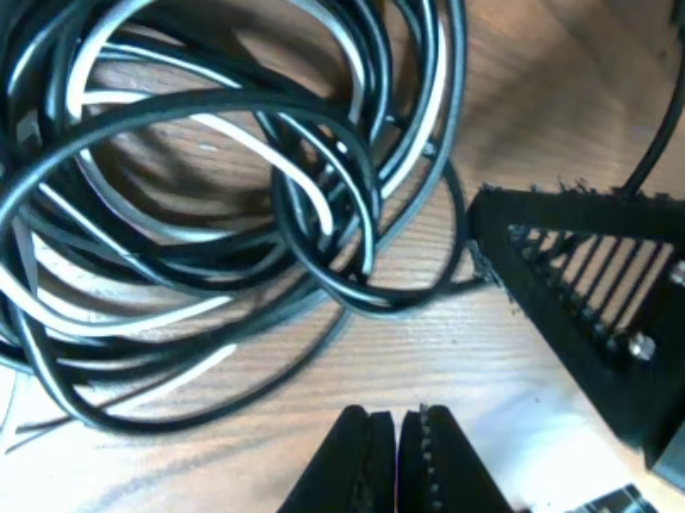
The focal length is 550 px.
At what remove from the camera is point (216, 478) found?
9.76 inches

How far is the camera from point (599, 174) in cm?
24.2

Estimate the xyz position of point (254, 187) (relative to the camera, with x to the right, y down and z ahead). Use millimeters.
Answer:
(-25, -20, 161)

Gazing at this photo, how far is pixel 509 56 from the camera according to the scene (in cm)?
17.5

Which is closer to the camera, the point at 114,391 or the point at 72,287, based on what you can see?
the point at 72,287

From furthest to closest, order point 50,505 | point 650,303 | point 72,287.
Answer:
1. point 50,505
2. point 72,287
3. point 650,303

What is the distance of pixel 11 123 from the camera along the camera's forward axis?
0.369 feet

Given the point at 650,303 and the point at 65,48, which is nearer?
the point at 65,48

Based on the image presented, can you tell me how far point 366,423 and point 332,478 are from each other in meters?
0.017

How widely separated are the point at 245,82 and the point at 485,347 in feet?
0.695

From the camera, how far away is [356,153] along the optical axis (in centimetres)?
14.4

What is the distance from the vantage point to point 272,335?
20.6 centimetres

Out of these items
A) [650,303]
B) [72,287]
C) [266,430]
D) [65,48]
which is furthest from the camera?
[266,430]

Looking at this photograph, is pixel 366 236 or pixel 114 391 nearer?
pixel 366 236

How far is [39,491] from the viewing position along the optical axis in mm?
200

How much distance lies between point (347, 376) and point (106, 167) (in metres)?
0.144

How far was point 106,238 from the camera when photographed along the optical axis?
13.5 centimetres

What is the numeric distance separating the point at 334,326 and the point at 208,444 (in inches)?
2.78

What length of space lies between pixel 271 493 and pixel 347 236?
17.1 cm

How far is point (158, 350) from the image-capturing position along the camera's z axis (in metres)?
0.180

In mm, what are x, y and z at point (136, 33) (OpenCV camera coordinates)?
(-43, -47, 119)

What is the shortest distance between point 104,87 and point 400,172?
3.19 inches

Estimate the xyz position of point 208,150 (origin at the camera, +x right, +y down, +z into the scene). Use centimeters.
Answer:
(-3.5, -2.8, 14.8)
